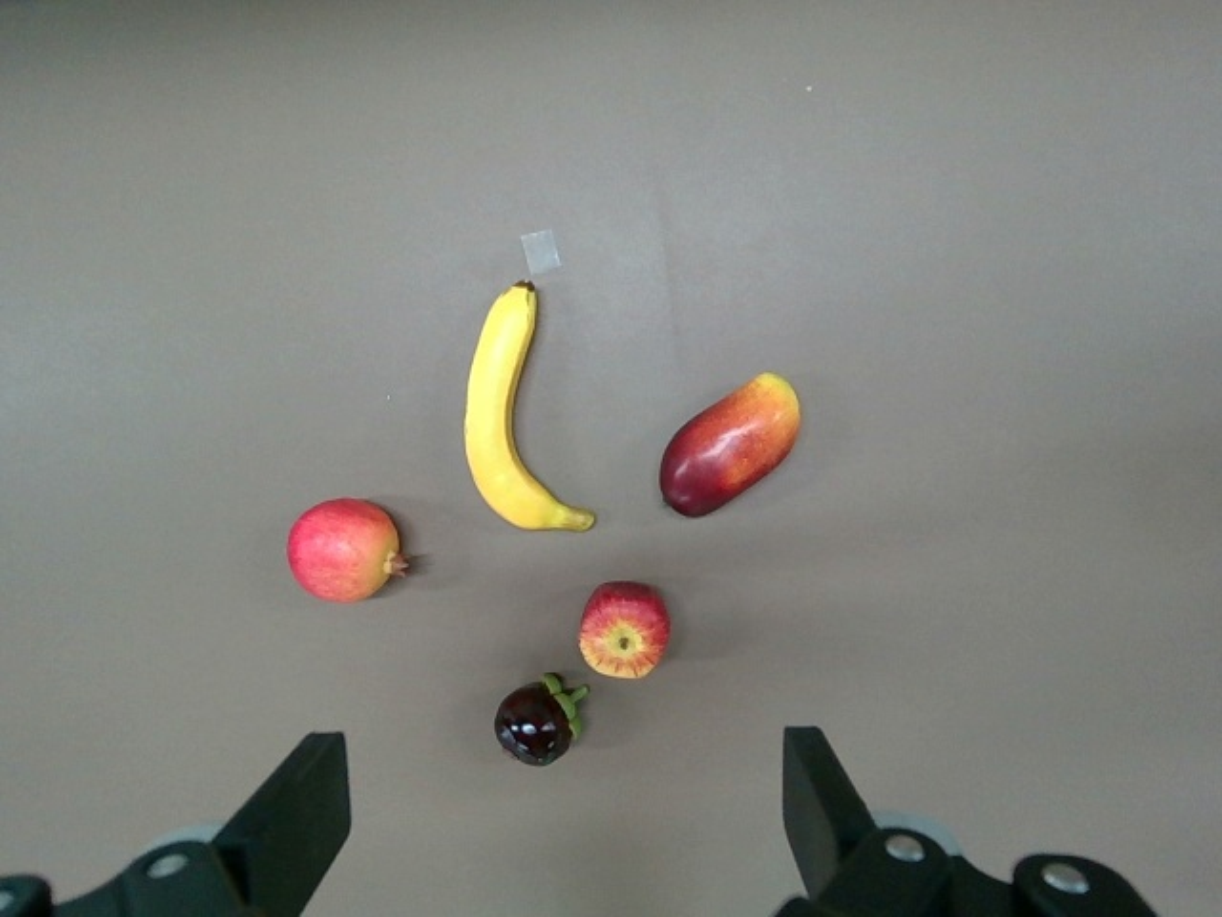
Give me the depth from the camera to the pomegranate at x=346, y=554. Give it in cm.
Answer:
52.9 centimeters or so.
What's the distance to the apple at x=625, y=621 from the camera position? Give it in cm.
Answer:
Estimated at 52.6 centimeters.
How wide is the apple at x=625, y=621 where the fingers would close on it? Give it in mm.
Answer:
65 millimeters
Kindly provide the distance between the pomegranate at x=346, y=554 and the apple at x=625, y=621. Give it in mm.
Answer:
It's about 205 millimeters.
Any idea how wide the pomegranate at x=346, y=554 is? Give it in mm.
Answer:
My estimate is 75 millimeters.
